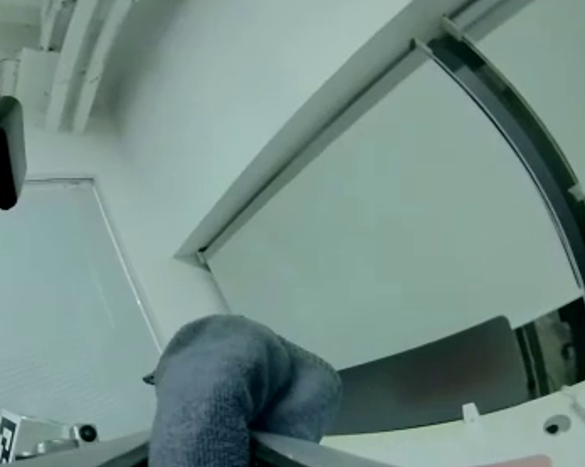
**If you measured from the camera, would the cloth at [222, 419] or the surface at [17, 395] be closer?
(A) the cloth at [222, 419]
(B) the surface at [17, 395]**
A

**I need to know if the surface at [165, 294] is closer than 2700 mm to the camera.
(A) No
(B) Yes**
B

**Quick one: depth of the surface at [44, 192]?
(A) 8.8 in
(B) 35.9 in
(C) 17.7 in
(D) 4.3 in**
B

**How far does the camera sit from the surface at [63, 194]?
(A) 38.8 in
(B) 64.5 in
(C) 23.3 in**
A

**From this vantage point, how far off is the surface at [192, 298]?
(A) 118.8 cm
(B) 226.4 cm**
A

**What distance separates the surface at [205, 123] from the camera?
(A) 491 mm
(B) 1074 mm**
B

